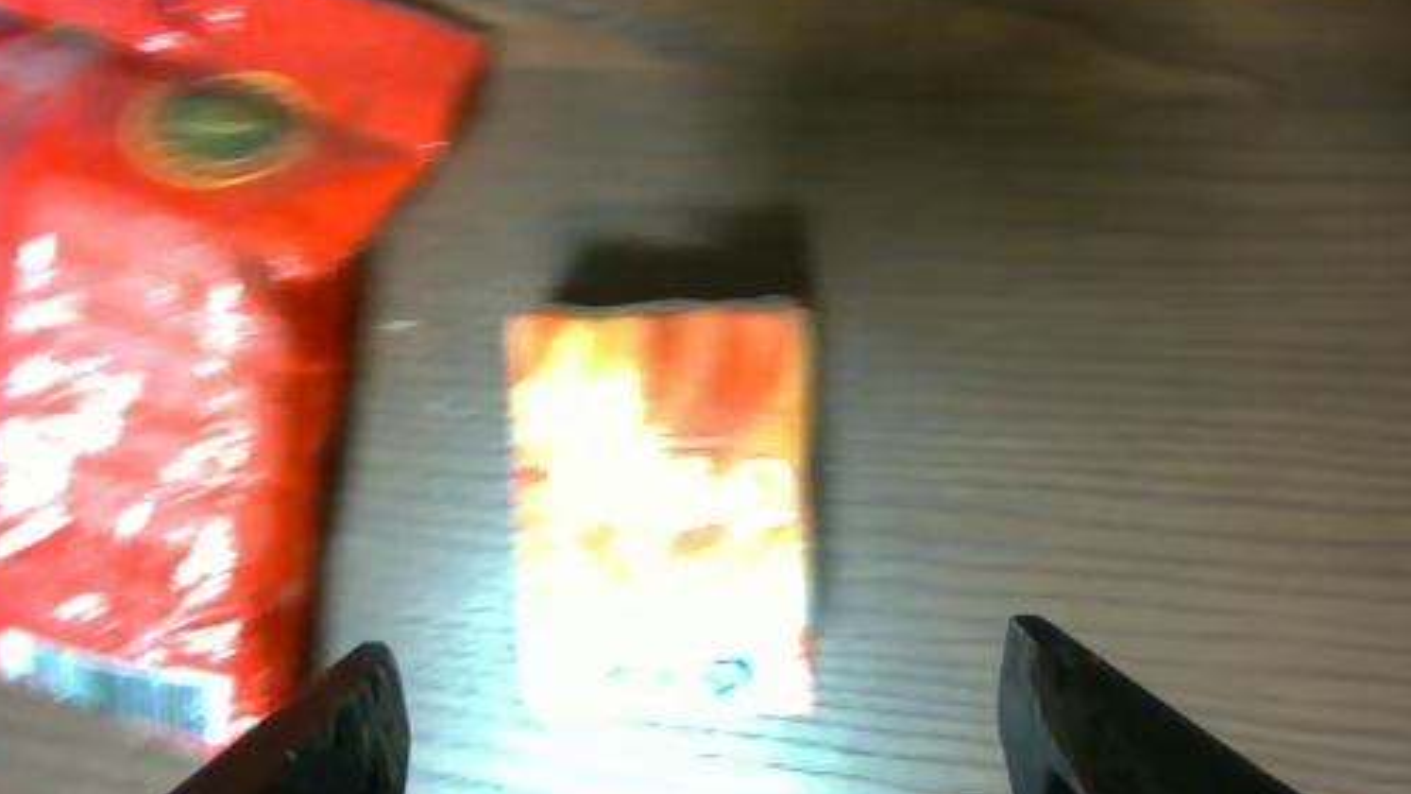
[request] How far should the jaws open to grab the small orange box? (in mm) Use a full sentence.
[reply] A gripper closing on the small orange box needs an opening of about 51 mm.
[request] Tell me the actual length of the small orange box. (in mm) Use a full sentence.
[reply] Lengthwise, the small orange box comes in at around 74 mm.
